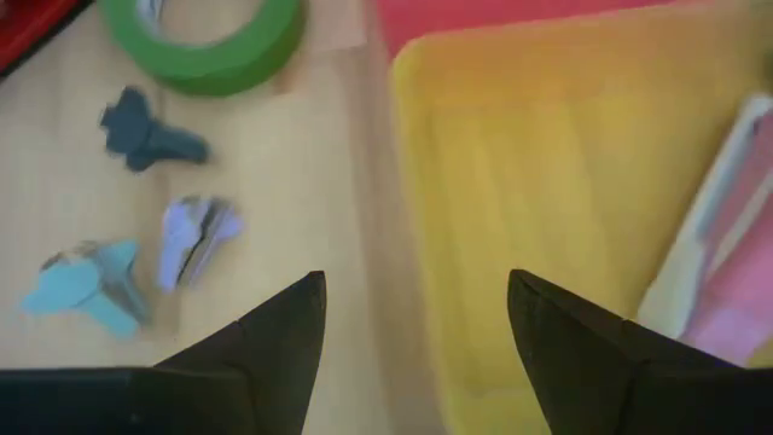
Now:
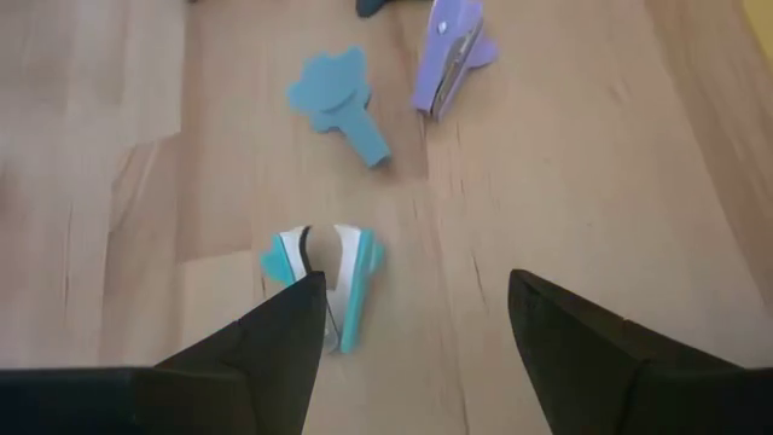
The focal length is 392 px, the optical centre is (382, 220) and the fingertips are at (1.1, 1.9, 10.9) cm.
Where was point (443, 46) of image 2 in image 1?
[177, 248]
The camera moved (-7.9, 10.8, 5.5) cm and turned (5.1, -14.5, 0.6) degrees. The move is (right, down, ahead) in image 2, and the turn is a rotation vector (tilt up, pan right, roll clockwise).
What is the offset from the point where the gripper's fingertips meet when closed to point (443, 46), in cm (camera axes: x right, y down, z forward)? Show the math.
Same point in image 1: (177, 248)
Lens distortion: small
Corrected for the turn = (177, 248) rotated by (-5.1, 14.5, -0.6) degrees = (290, 281)
Parallax in y = 281 - 46 = 235 px
Pixels from centre = 281 - 220 = 61 px
Depth = (focal length * move down - pixels from centre * move ahead) / parallax = (392 * 10.8 - 61 * 5.5) / 235 = (4233.6 - 335.5) / 235 = 3898.1 / 235 = 16.6 cm
Right of the camera = (x - centre x) * depth / focal length = (443 - 382) * 16.6 / 392 = 2.6 cm
Down from the camera = (y - centre y) * depth / focal length = (46 - 220) * 16.6 / 392 = -7.4 cm
From the fingertips = (right, down, depth) - fingertips = (2.6, -7.4, 16.6) - (1.1, 1.9, 10.9) = (1.5, -9.3, 5.7) cm
Between the fingers? no
